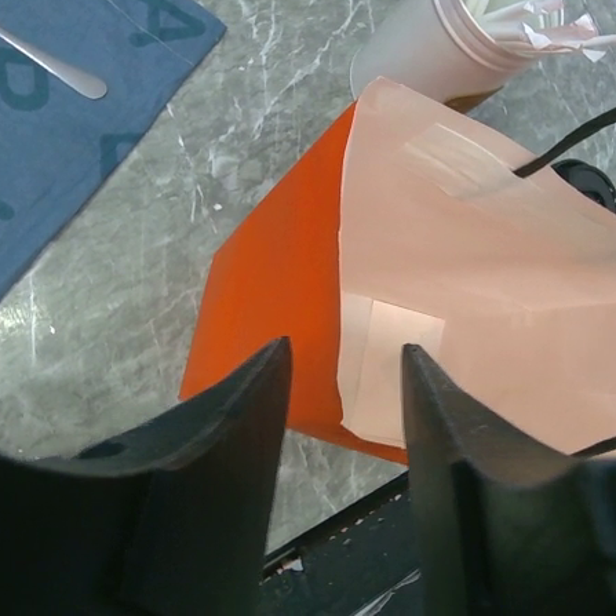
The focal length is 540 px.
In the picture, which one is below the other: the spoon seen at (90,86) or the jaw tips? The jaw tips
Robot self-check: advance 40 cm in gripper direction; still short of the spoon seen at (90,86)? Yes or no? No
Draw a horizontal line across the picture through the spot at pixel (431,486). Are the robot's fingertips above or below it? Above
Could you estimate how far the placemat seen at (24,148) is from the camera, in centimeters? About 35.6 cm
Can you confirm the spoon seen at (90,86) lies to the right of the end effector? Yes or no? No
